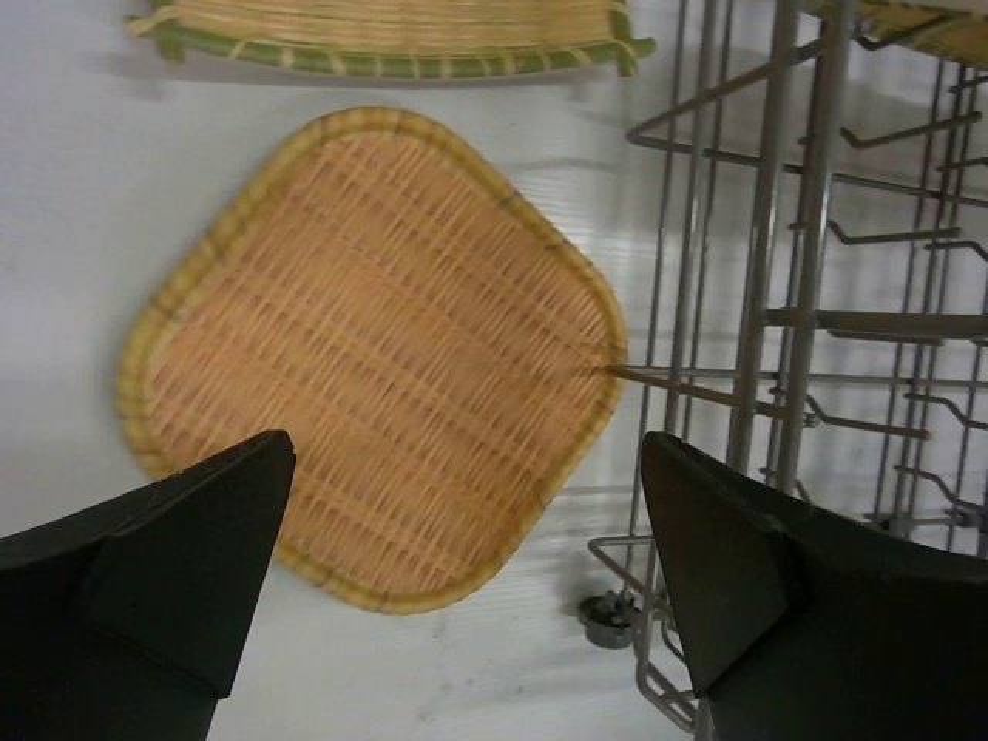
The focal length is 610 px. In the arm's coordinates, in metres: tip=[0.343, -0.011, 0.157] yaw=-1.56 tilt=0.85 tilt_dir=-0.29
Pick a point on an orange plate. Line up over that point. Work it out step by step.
Orange plate: at (371, 355)
Where the gripper would land: (386, 389)
Offset right in the image ≈ -0.007 m
Offset up in the image ≈ 0.016 m
Image right, in the arm's axes = (cos(yaw), sin(yaw)) = (cos(-1.56), sin(-1.56)) = (0.011, -1.000)
Image up, in the arm's axes = (-sin(yaw), cos(yaw)) = (1.000, 0.011)
Move = offset right · image right + offset up · image up = -0.007 · (0.011, -1.000) + 0.016 · (1.000, 0.011) = (0.016, 0.007) m
New position = tip + move = (0.343, -0.011) + (0.016, 0.007) = (0.359, -0.004) m
Length of the move = √(0.016² + 0.007²) = 0.017 m
Lined up before the move (within 0.02 m)? 0.017 < 0.02, so yes
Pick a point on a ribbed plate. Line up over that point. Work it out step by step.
Ribbed plate: at (386, 34)
Where the gripper would land: (386, 389)
Offset right in the image ≈ 0.002 m
Offset up in the image ≈ 0.158 m
Image right, in the arm's axes = (cos(yaw), sin(yaw)) = (cos(-1.56), sin(-1.56)) = (0.011, -1.000)
Image up, in the arm's axes = (-sin(yaw), cos(yaw)) = (1.000, 0.011)
Move = offset right · image right + offset up · image up = 0.002 · (0.011, -1.000) + 0.158 · (1.000, 0.011) = (0.158, 0.000) m
New position = tip + move = (0.343, -0.011) + (0.158, 0.000) = (0.501, -0.011) m
Length of the move = √(0.158² + 0.000²) = 0.158 m
Lined up before the move (within 0.02 m)? 0.158 ≥ 0.02, so no
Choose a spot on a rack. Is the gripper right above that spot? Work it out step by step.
Rack: at (764, 309)
Where the gripper would land: (386, 389)
Offset right in the image ≈ 0.100 m
Offset up in the image ≈ 0.034 m
Image right, in the arm's axes = (cos(yaw), sin(yaw)) = (cos(-1.56), sin(-1.56)) = (0.011, -1.000)
Image up, in the arm's axes = (-sin(yaw), cos(yaw)) = (1.000, 0.011)
Move = offset right · image right + offset up · image up = 0.100 · (0.011, -1.000) + 0.034 · (1.000, 0.011) = (0.035, -0.100) m
New position = tip + move = (0.343, -0.011) + (0.035, -0.100) = (0.378, -0.111) m
Length of the move = √(0.035² + (-0.100)²) = 0.106 m
Lined up (within 0.02 m)? 0.106 ≥ 0.02, so no
